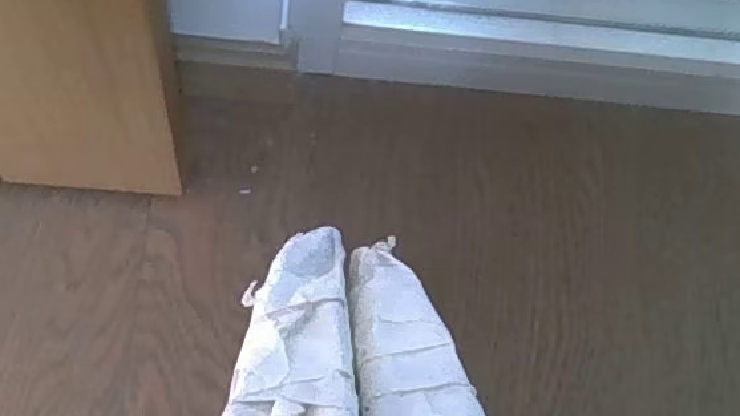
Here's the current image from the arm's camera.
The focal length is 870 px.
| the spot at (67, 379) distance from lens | 26.8 in |
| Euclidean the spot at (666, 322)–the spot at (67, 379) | 20.1 in |
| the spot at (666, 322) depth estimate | 30.6 in |
